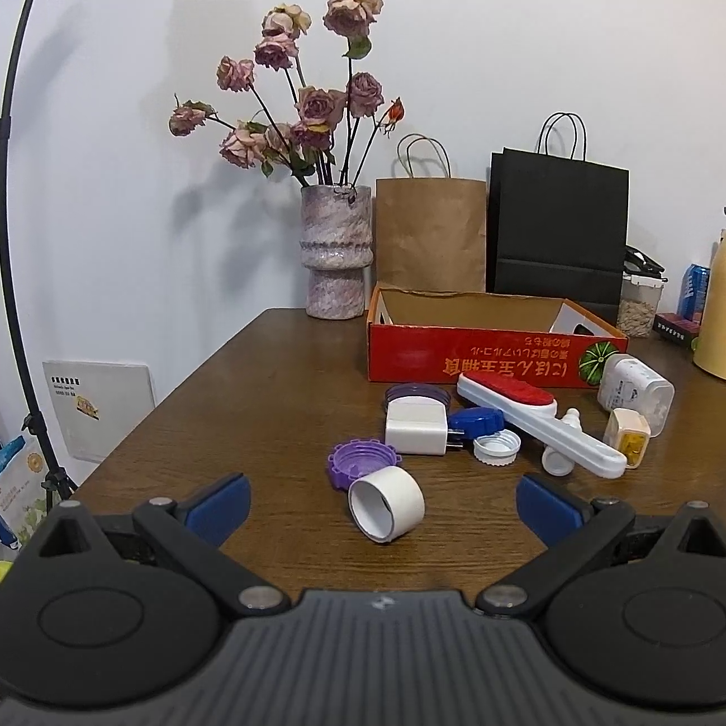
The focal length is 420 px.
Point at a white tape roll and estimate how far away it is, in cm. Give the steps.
Location: (385, 498)
Edge pixels: (371, 473), (402, 534)
Size in the image = √((402 - 371)² + (534 - 473)²) = 68 px
Physical size ≈ 4.1 cm
Distance from the camera = focal length × physical size / size in the image = 420 × 4.1 / 68 = 25.3 cm
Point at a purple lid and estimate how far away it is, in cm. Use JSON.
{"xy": [357, 458], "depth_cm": 30.9}
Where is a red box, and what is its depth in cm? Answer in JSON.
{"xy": [422, 336], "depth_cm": 46.0}
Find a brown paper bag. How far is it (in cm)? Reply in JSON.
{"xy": [428, 223], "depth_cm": 71.1}
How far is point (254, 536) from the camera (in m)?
0.251
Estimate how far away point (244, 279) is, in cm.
82.8
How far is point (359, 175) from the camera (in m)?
0.740
